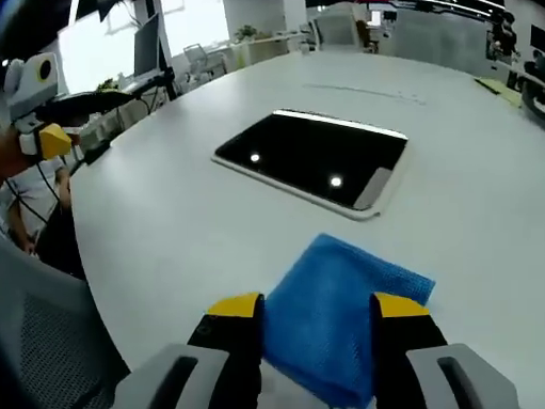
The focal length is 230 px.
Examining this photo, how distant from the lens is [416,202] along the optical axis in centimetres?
18.3

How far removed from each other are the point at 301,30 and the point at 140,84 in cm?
418.1

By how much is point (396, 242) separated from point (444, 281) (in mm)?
53

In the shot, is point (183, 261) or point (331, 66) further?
point (331, 66)

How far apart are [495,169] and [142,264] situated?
43.6 centimetres

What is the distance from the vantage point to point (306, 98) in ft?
1.37

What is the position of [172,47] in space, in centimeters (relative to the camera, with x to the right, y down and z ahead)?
(-222.3, -314.8, 348.5)

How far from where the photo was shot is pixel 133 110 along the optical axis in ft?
9.17

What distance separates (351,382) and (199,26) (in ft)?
18.15

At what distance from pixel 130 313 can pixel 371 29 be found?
3202mm

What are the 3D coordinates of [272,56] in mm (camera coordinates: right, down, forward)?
(-88, -2639, 3404)

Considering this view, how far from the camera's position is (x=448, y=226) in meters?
0.15

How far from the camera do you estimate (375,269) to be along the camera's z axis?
13.2cm

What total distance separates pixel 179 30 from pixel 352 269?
5.29 m

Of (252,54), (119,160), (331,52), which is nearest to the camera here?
(119,160)

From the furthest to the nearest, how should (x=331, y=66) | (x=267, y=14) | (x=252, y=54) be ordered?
(x=267, y=14) → (x=252, y=54) → (x=331, y=66)

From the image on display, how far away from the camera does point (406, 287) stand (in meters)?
0.11

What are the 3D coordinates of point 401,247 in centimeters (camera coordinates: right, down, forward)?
(10.2, 3.6, 15.7)

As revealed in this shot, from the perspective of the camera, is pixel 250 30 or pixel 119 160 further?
pixel 250 30

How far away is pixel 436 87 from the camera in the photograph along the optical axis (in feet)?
1.34

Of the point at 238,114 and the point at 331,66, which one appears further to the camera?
the point at 331,66

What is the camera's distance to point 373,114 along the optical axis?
0.32 metres

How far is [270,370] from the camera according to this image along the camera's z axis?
0.12 m
